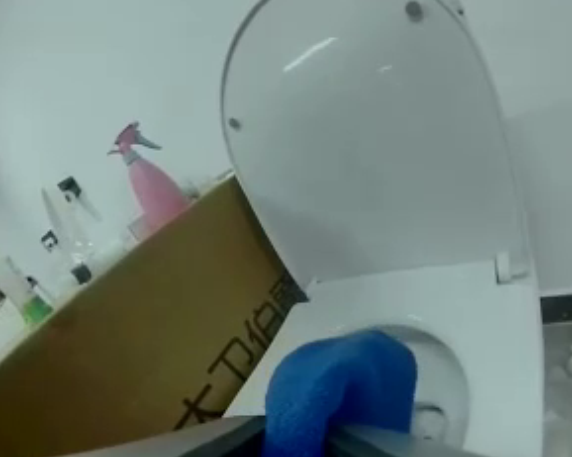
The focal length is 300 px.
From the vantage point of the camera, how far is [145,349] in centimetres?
33.6

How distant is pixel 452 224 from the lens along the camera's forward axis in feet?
1.071

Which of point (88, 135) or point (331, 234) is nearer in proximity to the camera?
point (331, 234)

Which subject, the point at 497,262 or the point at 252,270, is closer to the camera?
the point at 497,262

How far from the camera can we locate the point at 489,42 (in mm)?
417

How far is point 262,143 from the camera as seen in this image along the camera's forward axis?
429mm

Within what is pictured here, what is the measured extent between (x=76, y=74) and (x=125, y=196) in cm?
54.5

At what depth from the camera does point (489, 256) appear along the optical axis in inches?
12.39

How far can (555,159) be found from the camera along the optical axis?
442mm

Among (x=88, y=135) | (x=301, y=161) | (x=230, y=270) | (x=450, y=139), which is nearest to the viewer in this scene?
(x=450, y=139)

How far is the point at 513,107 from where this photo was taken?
0.447 m

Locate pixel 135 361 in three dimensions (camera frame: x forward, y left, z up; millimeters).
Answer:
(322, 187, -158)

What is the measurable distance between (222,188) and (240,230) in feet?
0.242

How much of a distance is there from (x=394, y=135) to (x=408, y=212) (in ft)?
0.310

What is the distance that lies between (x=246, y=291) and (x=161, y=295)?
0.477ft

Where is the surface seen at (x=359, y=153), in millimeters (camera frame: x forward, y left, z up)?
(358, -88, 92)

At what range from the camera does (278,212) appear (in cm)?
46.8

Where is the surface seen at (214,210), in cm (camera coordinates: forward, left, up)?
(46.4, 11.1, 2.9)

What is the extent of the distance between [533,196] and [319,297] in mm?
470

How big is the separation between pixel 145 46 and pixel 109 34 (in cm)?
18.1

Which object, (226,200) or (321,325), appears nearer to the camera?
(321,325)

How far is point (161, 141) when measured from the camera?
94.8 cm

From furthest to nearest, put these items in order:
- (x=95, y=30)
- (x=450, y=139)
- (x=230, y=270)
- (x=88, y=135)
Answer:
(x=88, y=135), (x=95, y=30), (x=230, y=270), (x=450, y=139)
